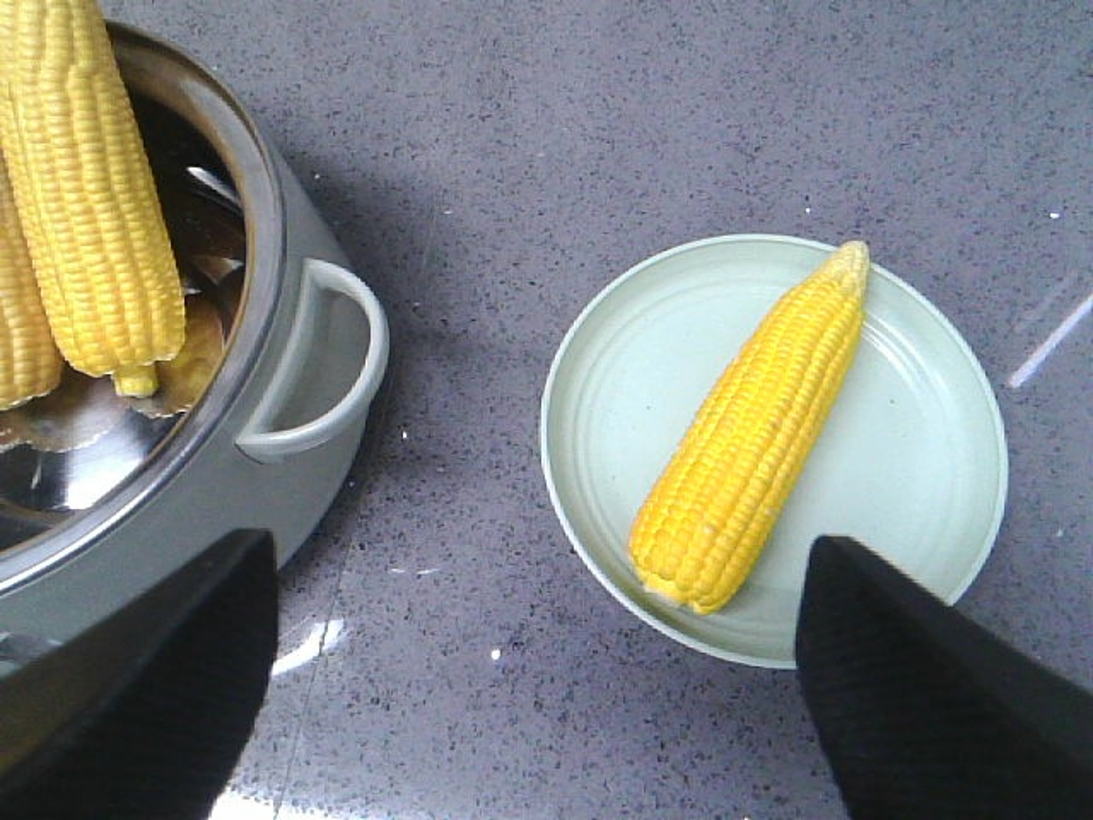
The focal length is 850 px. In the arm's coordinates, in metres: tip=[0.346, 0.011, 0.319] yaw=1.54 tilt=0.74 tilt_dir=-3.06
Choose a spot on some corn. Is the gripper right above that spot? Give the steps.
Corn: at (707, 516)
Going straight down, the gripper lands at: (594, 670)
Offset right in the image ≈ 0.046 m
Offset up in the image ≈ 0.056 m
Image right, in the arm's axes = (cos(yaw), sin(yaw)) = (cos(1.54), sin(1.54)) = (0.031, 1.000)
Image up, in the arm's axes = (-sin(yaw), cos(yaw)) = (-1.000, 0.031)
Move = offset right × image right + offset up × image up = 0.046 × (0.031, 1.000) + 0.056 × (-1.000, 0.031) = (-0.055, 0.048) m
Goal = tip + move = (0.346, 0.011) + (-0.055, 0.048) = (0.291, 0.059) m
Length of the move = √((-0.055)² + 0.048²) = 0.073 m
Lined up (within 0.02 m)? 0.073 ≥ 0.02, so no
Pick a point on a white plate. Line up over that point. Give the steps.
White plate: at (905, 470)
Going straight down, the gripper lands at: (594, 670)
Offset right in the image ≈ 0.139 m
Offset up in the image ≈ 0.087 m
Image right, in the arm's axes = (cos(yaw), sin(yaw)) = (cos(1.54), sin(1.54)) = (0.031, 1.000)
Image up, in the arm's axes = (-sin(yaw), cos(yaw)) = (-1.000, 0.031)
Move = offset right × image right + offset up × image up = 0.139 × (0.031, 1.000) + 0.087 × (-1.000, 0.031) = (-0.083, 0.142) m
Goal = tip + move = (0.346, 0.011) + (-0.083, 0.142) = (0.263, 0.153) m
Length of the move = √((-0.083)² + 0.142²) = 0.164 m
Already lined up (within 0.02 m)? 0.164 ≥ 0.02, so no
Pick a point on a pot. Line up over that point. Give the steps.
Pot: at (257, 456)
Going straight down, the gripper lands at: (594, 670)
Offset right in the image ≈ -0.111 m
Offset up in the image ≈ 0.063 m
Image right, in the arm's axes = (cos(yaw), sin(yaw)) = (cos(1.54), sin(1.54)) = (0.031, 1.000)
Image up, in the arm's axes = (-sin(yaw), cos(yaw)) = (-1.000, 0.031)
Move = offset right × image right + offset up × image up = -0.111 × (0.031, 1.000) + 0.063 × (-1.000, 0.031) = (-0.066, -0.109) m
Goal = tip + move = (0.346, 0.011) + (-0.066, -0.109) = (0.280, -0.098) m
Length of the move = √((-0.066)² + (-0.109)²) = 0.127 m
Already lined up (within 0.02 m)? 0.127 ≥ 0.02, so no
